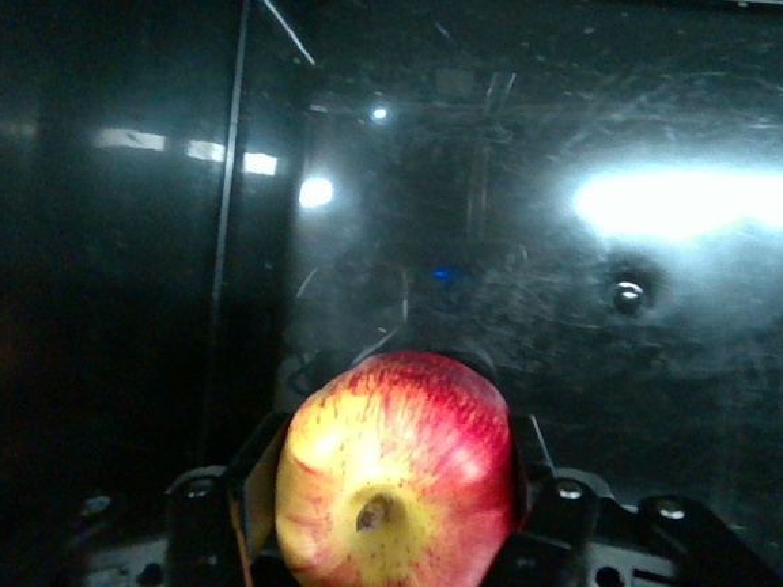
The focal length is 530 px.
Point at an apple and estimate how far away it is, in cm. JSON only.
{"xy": [394, 481], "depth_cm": 12.5}
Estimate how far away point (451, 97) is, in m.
0.19
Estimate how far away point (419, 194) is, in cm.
18.8
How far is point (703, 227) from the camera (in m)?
0.18
